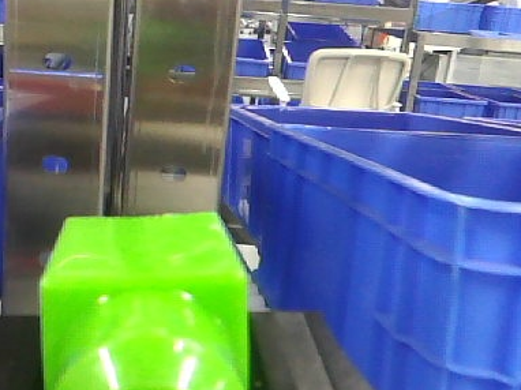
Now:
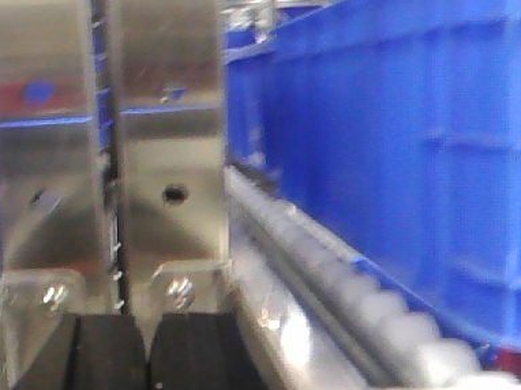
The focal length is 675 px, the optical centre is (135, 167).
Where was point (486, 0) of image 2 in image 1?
[438, 242]
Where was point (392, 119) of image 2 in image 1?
[355, 285]
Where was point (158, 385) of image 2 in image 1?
on the gripper
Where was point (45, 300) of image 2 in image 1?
out of view
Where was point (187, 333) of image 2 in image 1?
on the gripper
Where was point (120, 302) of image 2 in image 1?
out of view
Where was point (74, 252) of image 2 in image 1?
hidden
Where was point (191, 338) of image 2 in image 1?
on the gripper
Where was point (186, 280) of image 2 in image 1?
out of view
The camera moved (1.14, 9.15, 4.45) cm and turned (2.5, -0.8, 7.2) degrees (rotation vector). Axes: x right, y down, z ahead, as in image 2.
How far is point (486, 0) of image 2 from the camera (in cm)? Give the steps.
Same point in image 1: (438, 242)
Lens distortion: small
Without the rotation = (438, 242) rotated by (-2.5, 0.8, -7.2) degrees = (460, 233)
Parallax in y = 233 - 0 = 233 px
Pixels from centre = 233 - 167 = 66 px
Depth = (focal length * move down - pixels from centre * move ahead) / parallax = (675 * 9.15 - 66 * 4.45) / 233 = (6176.25 - 293.7) / 233 = 5882.55 / 233 = 25.2 cm
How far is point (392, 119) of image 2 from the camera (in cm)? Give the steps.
Same point in image 1: (355, 285)
Lens distortion: small
Without the rotation = (355, 285) rotated by (-2.5, 0.8, -7.2) degrees = (382, 287)
Parallax in y = 287 - 119 = 168 px
Pixels from centre = 287 - 167 = 120 px
Depth = (focal length * move down - pixels from centre * move ahead) / parallax = (675 * 9.15 - 120 * 4.45) / 168 = (6176.25 - 534) / 168 = 5642.25 / 168 = 33.6 cm
